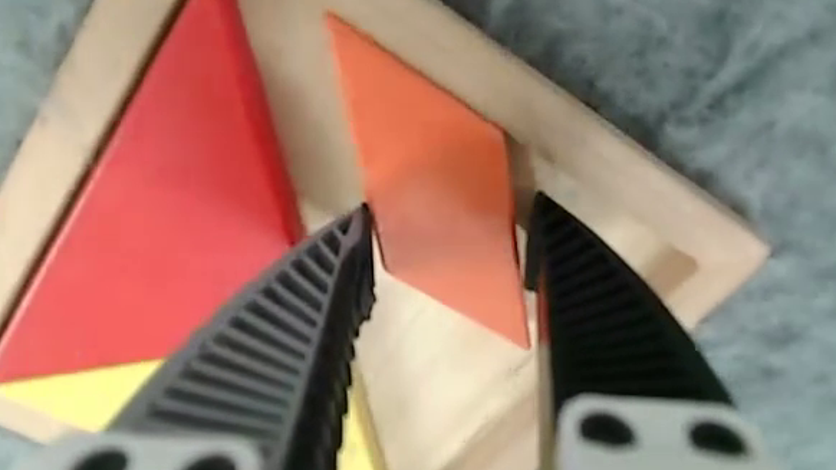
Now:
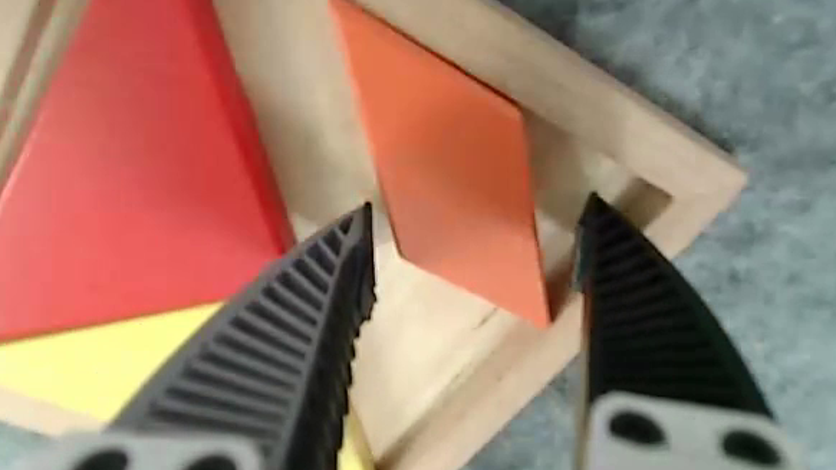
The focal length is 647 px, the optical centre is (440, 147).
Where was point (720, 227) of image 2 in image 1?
[760, 325]
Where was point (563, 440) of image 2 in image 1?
out of view
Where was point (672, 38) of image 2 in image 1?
[745, 153]
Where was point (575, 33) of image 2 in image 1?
[661, 139]
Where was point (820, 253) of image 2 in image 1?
out of view
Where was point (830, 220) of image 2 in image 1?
out of view
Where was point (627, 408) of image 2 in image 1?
on the gripper
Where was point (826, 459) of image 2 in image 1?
out of view
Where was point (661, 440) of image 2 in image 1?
on the gripper
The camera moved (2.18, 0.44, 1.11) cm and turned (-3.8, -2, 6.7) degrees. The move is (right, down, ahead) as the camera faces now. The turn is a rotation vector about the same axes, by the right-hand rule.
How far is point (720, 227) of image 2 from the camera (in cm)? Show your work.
In image 1: (760, 325)
Lens distortion: small
Without the rotation = (760, 325) rotated by (3.8, 2, -6.7) degrees = (800, 243)
Disparity in x = 800 − 720 = 80 px
Pixels from centre = 800 − 440 = 360 px
Depth = (focal length × move right − pixels from centre × move ahead) / disparity = (647 × 2.18 − 360 × 1.11) / 80 = (1410.46 − 399.6) / 80 = 1010.86 / 80 = 12.6 cm
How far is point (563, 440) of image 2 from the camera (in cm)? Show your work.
In image 1: out of view, so can't triangulate
Depth ≈ 15.9 cm
